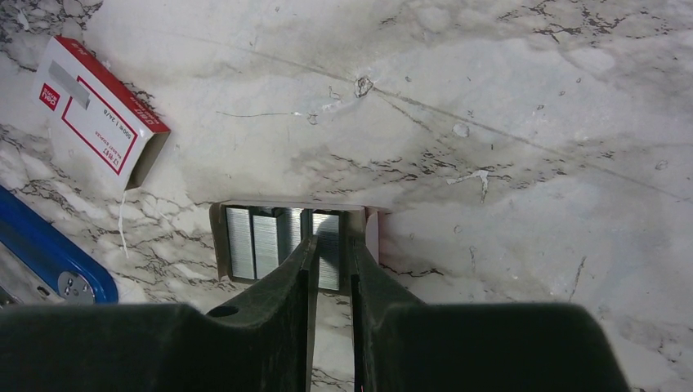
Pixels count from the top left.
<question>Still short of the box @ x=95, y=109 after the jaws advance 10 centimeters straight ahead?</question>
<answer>No.</answer>
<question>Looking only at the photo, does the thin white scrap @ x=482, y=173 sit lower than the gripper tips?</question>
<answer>No.</answer>
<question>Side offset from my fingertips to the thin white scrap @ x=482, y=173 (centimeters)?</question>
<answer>5.6 centimeters right.</answer>
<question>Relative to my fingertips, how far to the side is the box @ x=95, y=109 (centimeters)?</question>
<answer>11.7 centimeters left.</answer>
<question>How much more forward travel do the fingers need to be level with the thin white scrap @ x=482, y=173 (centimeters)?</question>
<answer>1.3 centimeters.</answer>
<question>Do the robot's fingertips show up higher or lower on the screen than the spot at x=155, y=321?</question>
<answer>Higher.</answer>
